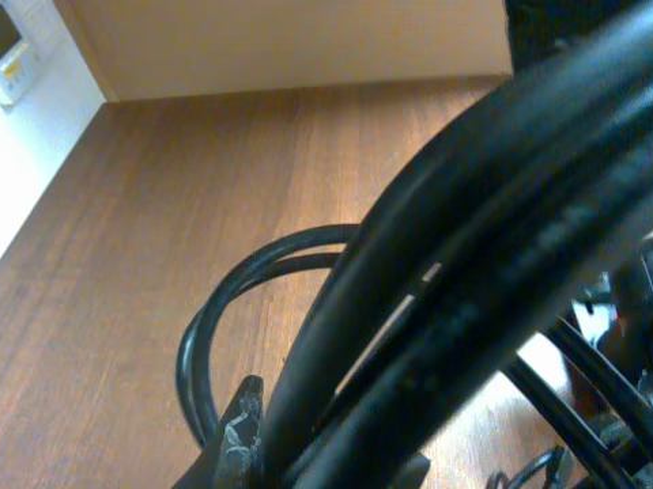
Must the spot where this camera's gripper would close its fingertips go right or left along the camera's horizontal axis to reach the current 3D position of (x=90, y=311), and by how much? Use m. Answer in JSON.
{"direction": "left", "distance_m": 0.292}

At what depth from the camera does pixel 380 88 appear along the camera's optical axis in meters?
0.807

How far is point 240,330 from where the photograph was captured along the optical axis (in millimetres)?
504

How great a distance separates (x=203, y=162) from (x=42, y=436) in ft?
1.461

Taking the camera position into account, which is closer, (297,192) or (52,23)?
(297,192)

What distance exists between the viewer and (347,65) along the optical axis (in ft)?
2.639

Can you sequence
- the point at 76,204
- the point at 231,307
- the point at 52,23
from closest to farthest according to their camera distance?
the point at 231,307 → the point at 76,204 → the point at 52,23

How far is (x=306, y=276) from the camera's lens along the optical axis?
54.8cm

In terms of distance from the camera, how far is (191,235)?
0.610 m

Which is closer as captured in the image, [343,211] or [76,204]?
[343,211]

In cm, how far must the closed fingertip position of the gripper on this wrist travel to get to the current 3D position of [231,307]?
44.6

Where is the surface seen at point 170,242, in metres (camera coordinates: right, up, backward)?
(-0.218, 0.003, -0.603)

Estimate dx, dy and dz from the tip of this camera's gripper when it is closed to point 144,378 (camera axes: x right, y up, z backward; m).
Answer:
(-0.194, -0.115, -0.381)

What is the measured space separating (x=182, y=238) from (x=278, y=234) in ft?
0.447

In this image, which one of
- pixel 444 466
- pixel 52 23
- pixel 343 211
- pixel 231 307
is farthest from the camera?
pixel 52 23

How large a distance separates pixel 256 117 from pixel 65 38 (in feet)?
1.233

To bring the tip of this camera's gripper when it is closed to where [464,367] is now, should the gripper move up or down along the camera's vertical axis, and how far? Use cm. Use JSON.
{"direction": "up", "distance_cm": 1.8}

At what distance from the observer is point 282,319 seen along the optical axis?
0.510 meters

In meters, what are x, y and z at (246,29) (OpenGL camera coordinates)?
(-0.140, 0.378, -0.763)

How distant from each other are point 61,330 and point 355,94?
606 millimetres

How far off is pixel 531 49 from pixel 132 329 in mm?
508

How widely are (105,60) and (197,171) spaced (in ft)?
1.136

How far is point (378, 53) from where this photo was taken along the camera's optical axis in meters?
0.783

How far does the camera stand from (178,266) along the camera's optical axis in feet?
1.885

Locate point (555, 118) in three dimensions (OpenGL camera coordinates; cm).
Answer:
(2.8, 1.5, -5.5)

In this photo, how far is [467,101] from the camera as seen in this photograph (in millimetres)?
760

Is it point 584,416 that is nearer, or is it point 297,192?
point 584,416
